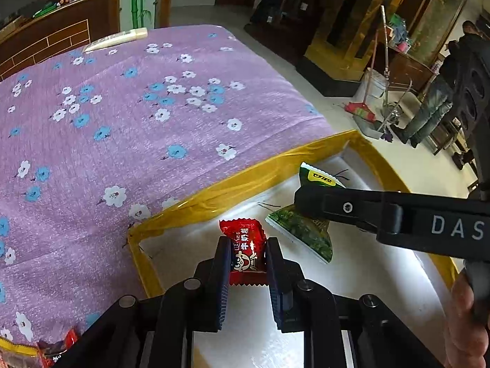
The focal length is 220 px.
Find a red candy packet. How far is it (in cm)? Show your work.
Pixel: (246, 233)
Endpoints: (242, 218), (243, 284)
Span in pixels = sqrt((243 - 242)^2 + (284 - 218)^2) = 66 px
Real span: about 3.7 cm
Depth = focal length * real span / span in pixels = 220 * 3.7 / 66 = 12.3 cm
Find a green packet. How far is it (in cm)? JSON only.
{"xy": [309, 232], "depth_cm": 13.3}
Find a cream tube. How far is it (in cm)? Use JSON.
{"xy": [136, 34], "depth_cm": 31.8}
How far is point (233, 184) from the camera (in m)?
0.15
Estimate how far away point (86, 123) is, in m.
0.20
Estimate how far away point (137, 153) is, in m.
0.20
